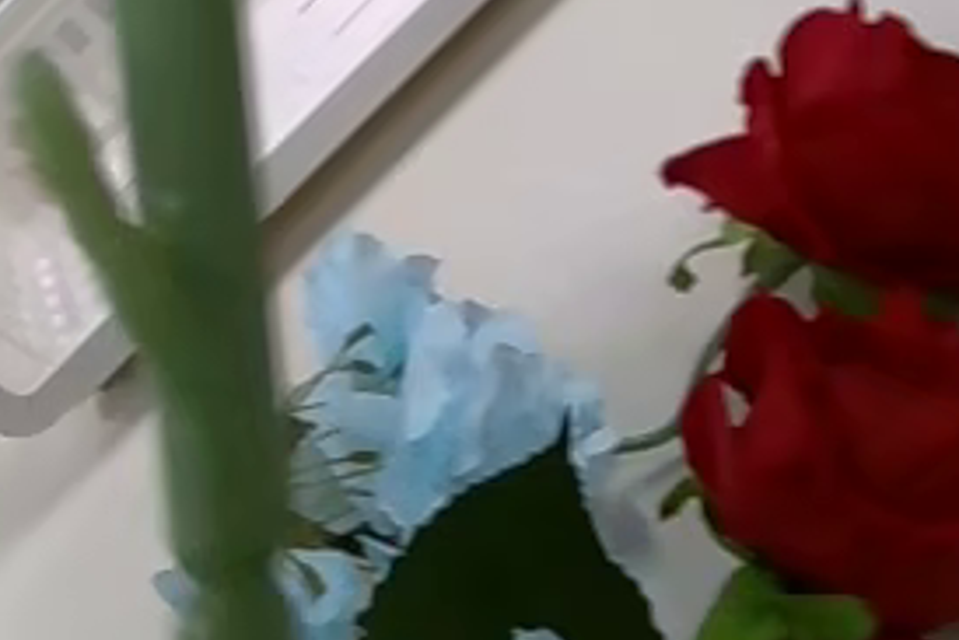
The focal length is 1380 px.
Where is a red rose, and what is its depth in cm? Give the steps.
Location: (855, 141)
Edge pixels: (817, 264), (935, 50)
Size in pixels = √((935 − 817)² + (264 − 50)²) = 244 px
True size ≈ 5.8 cm
Depth = focal length × true size ÷ size in pixels = 1380 × 5.8 ÷ 244 = 32.8 cm
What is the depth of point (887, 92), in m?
0.323
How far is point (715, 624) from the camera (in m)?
0.276
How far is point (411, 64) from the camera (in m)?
0.596
